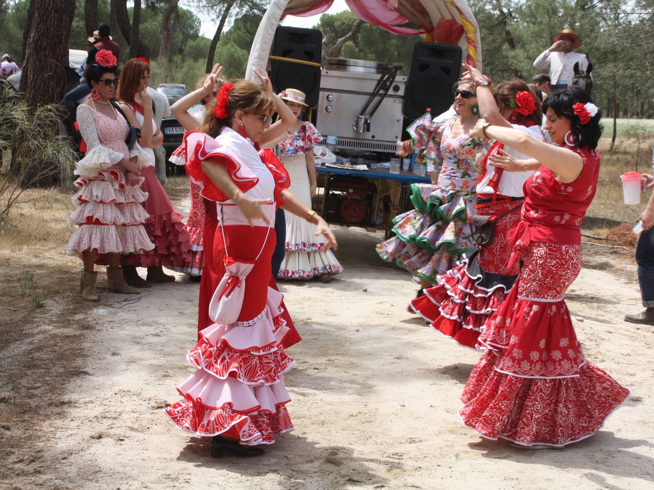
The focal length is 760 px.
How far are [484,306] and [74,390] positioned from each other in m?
2.65

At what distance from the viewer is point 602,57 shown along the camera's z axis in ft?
73.2

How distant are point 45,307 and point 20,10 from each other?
134 feet

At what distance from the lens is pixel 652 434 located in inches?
167

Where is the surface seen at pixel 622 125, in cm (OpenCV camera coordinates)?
(1514, -614, 3905)

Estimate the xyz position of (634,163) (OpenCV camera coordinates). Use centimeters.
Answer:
(903, -241, 2235)

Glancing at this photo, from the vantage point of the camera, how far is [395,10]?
10136 mm

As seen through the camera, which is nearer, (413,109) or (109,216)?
(109,216)

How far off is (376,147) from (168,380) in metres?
6.01

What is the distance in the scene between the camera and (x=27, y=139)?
327 inches

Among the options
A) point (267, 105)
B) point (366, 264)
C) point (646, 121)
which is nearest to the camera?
point (267, 105)

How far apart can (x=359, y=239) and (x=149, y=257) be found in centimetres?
470

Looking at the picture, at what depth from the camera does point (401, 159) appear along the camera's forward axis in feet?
32.4

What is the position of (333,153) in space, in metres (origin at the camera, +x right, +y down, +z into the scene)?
(0.09, -1.21, 10.00)

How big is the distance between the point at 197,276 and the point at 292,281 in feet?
3.64

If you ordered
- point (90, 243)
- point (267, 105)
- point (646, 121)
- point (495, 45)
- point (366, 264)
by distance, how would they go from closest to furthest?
1. point (267, 105)
2. point (90, 243)
3. point (366, 264)
4. point (495, 45)
5. point (646, 121)

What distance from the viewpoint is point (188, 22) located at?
53550 mm

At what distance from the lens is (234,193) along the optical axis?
11.0 feet

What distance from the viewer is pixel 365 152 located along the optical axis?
1019 centimetres

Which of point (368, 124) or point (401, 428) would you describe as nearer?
point (401, 428)

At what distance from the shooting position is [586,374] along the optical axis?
13.5ft

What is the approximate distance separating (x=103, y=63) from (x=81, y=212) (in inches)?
47.3
